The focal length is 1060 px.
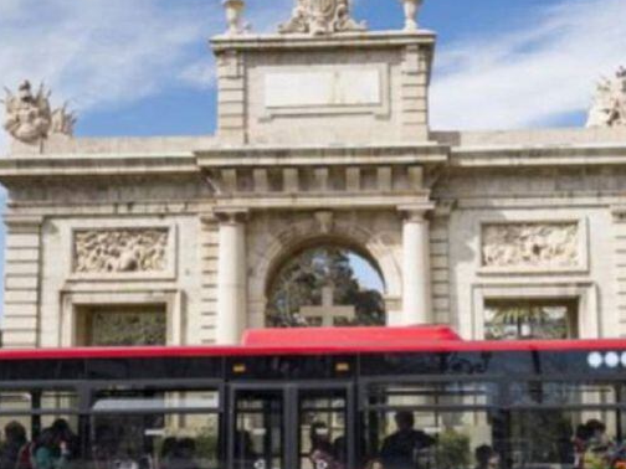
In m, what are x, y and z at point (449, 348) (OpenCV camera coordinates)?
(1.47, 1.22, 11.29)

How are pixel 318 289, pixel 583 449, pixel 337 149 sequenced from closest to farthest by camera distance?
pixel 583 449
pixel 337 149
pixel 318 289

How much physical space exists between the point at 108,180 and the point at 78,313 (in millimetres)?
3296

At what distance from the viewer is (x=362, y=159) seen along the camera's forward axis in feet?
79.2

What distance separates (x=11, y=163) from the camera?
83.5 ft

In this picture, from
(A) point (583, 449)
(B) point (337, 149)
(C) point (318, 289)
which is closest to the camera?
(A) point (583, 449)

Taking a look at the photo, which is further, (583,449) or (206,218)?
(206,218)

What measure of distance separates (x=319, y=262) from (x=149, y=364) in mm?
47674

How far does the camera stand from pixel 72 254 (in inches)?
1004

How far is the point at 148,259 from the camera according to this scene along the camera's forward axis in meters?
25.3

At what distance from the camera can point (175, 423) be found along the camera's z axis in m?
11.5

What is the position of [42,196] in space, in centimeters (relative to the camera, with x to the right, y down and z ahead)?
(-649, -90, 2569)

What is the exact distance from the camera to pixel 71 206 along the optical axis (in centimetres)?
2562

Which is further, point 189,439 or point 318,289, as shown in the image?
point 318,289

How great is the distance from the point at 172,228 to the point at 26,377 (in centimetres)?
1361

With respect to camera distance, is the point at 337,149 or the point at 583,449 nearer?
the point at 583,449

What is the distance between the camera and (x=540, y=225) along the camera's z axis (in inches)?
972

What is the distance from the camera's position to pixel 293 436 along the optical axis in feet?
37.0

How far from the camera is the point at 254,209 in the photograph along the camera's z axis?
80.9 feet

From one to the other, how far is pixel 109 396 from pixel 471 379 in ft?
12.9

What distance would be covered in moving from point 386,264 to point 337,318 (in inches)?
67.1

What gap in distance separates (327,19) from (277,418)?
51.7 feet

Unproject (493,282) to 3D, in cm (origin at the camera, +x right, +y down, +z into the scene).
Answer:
(421, 111, 2444)
